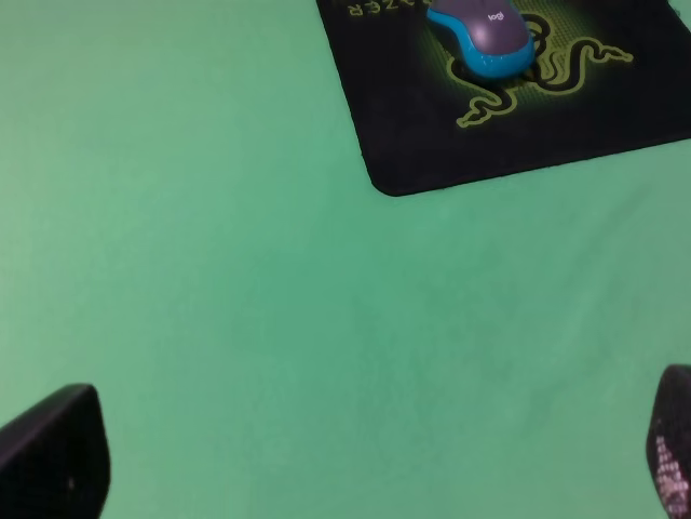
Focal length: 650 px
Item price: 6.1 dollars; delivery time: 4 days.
1. Is pixel (163, 406) in excess of 9 inches from the lens?
no
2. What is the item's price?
6.1 dollars.
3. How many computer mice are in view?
One.
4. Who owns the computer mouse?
Can't tell from the photo.
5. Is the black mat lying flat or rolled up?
The mat is lying flat on the green surface.
